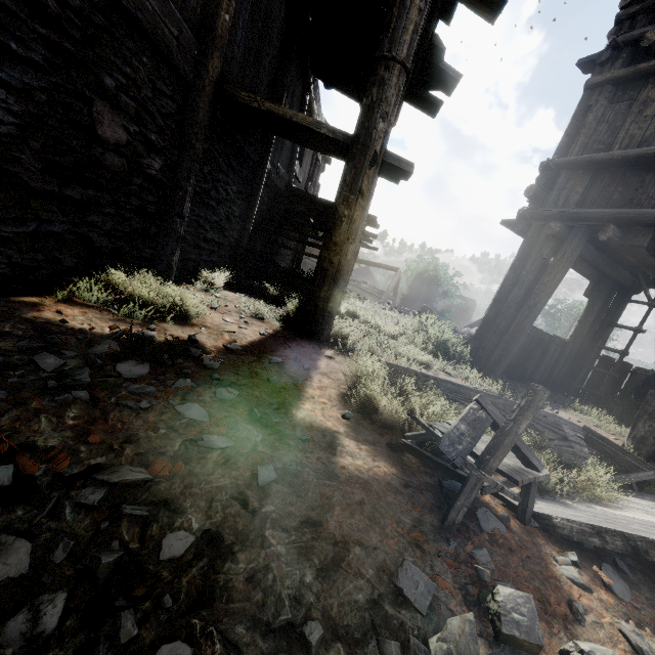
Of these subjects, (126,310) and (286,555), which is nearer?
(286,555)

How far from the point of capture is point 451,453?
1.59 metres

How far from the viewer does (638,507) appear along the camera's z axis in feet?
6.91

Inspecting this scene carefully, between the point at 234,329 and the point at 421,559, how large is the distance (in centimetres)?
269

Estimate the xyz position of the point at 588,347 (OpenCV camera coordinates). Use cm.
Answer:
(607, 46, 760)

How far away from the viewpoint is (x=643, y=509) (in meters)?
2.07

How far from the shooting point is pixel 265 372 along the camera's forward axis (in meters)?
2.61

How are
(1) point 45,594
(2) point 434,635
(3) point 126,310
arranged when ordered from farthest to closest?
(3) point 126,310 → (2) point 434,635 → (1) point 45,594

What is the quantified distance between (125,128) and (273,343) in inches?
92.1

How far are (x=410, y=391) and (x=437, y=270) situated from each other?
4101cm

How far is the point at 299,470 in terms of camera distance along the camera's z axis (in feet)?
5.14

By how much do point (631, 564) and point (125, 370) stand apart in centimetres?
298

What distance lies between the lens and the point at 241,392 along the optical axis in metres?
2.13

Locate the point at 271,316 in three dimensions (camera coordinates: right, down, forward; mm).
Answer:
(-764, -147, 4488)

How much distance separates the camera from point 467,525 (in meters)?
1.60

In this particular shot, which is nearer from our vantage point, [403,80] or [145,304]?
[145,304]

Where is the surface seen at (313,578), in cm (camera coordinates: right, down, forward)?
(-5, 88, 114)

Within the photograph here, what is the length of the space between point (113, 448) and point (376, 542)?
1.13 meters

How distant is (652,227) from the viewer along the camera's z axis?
4.38 meters

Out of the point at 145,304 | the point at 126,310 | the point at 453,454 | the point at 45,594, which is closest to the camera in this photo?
the point at 45,594

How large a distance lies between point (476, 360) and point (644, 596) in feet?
15.1

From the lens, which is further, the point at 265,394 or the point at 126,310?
the point at 126,310

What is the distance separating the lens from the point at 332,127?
3969mm
